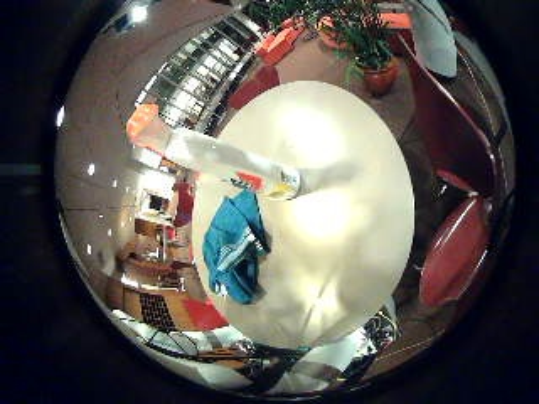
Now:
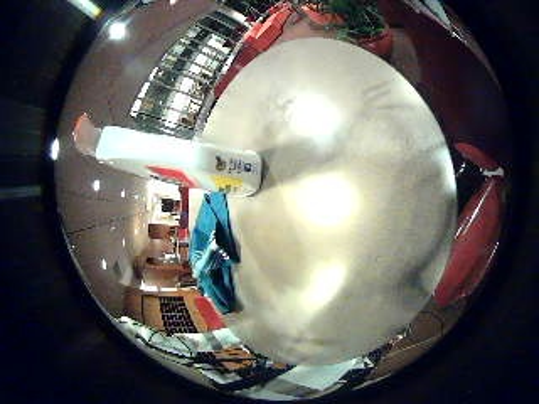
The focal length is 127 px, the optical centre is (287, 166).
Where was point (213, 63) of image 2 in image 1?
[221, 67]
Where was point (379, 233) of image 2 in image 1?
[373, 218]
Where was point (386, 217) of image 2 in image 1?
[377, 210]
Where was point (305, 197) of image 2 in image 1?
[332, 200]
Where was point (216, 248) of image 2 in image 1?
[253, 240]
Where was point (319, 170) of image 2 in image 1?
[341, 185]
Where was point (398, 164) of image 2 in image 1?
[383, 184]
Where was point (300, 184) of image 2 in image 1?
[329, 192]
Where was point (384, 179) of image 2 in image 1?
[376, 191]
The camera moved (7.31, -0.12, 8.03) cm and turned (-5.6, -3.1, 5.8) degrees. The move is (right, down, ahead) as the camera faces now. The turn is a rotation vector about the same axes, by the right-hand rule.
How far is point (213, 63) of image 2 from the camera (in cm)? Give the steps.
In image 1: (221, 67)
Lens distortion: too large to triangulate
Depth by eye ≈ 374.6 cm
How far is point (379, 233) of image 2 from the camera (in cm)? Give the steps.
In image 1: (373, 218)
Lens distortion: too large to triangulate
Depth by eye ≈ 7.3 cm
